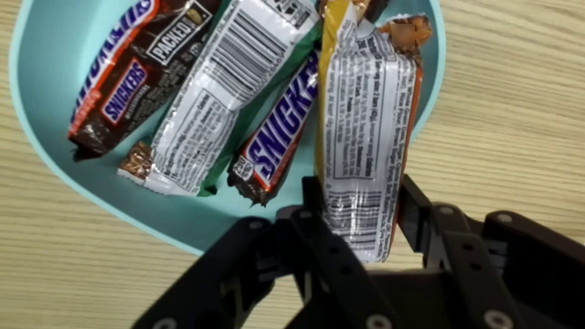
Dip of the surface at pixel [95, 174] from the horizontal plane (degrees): 72
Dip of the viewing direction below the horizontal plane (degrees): 72
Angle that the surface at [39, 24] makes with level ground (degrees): 70
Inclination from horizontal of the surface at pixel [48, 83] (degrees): 71
